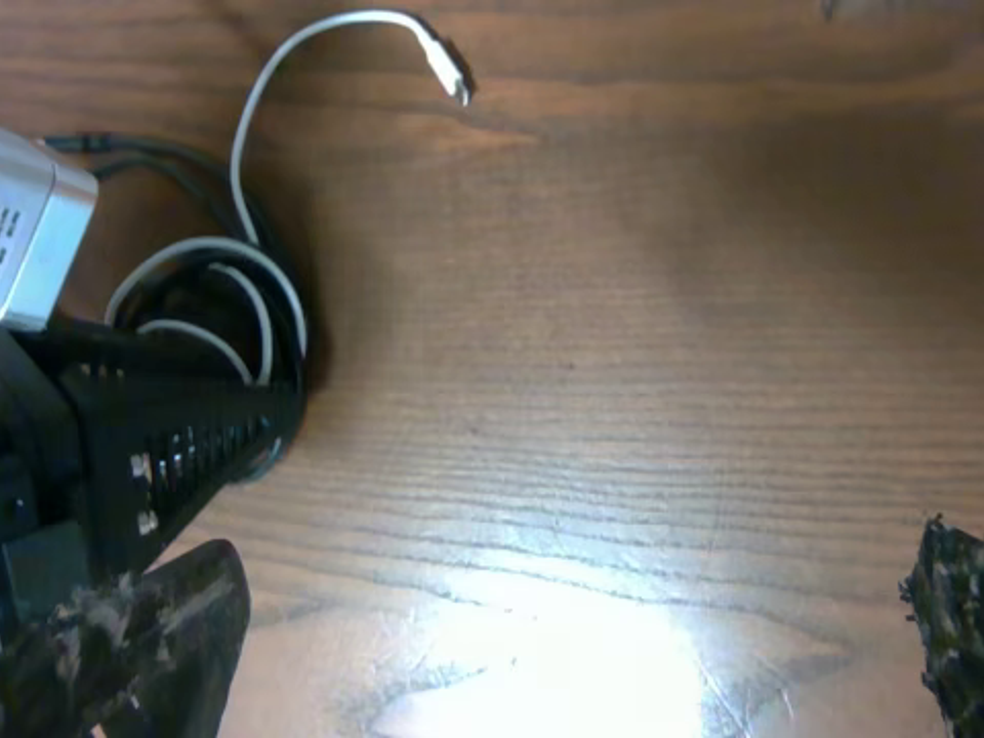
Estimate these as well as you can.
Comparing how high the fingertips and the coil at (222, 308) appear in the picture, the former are lower.
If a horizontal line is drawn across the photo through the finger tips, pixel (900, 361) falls above it.
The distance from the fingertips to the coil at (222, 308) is 9 inches.
